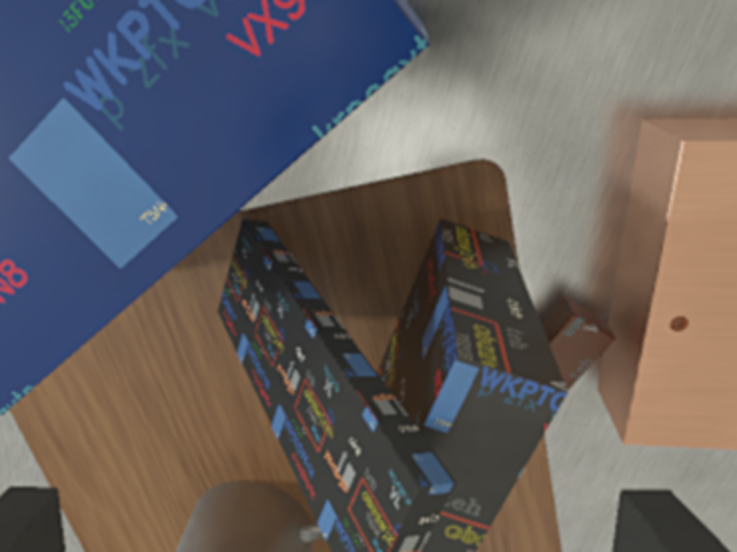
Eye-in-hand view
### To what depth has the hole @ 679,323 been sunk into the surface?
6 mm

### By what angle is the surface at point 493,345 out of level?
90°

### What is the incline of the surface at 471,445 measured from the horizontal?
0°

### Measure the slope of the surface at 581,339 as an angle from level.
0°

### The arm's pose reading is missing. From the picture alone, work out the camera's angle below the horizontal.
66°

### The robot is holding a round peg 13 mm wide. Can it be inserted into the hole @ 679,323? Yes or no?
No

